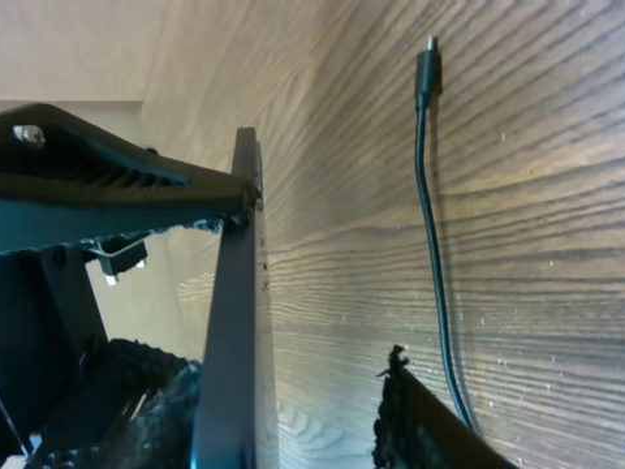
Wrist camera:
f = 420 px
(1) Can you see whether the charger at [421, 155] or pixel [29, 209] is farther from the camera?
Solution: the charger at [421, 155]
(2) Which lies at a shorter distance from the camera: pixel [362, 214] or pixel [130, 185]?
Solution: pixel [130, 185]
(3) What's the camera depth reading for pixel [31, 305], in cm?
Solution: ~13.7 centimetres
(4) Checking: how far is pixel [235, 403] from my camera right now, in cm?
Solution: ~6.5 centimetres
(5) Distance from camera to pixel [401, 437]: does it exceed 12 centimetres? (yes/no)
Solution: no
